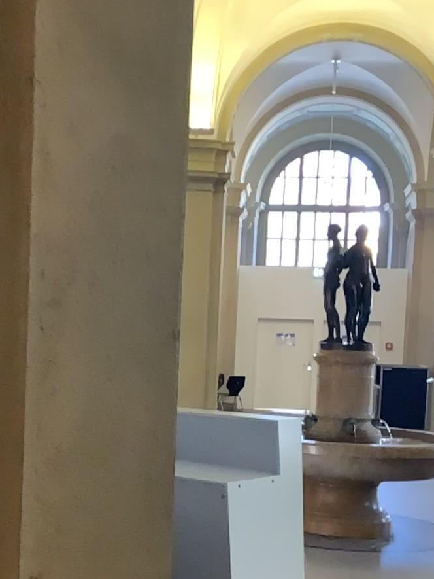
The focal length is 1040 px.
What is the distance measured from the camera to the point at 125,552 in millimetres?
2382

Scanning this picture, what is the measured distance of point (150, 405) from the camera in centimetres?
245

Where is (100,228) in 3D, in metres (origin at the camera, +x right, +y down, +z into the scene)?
(-0.26, -0.13, 2.31)

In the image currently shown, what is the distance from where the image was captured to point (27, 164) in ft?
7.03

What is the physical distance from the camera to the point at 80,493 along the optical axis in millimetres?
2243

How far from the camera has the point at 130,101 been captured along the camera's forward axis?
2.36 meters

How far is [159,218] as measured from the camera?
2429 mm

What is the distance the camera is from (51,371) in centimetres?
217

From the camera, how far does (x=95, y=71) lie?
7.50 feet

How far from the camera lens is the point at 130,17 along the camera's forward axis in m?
2.36
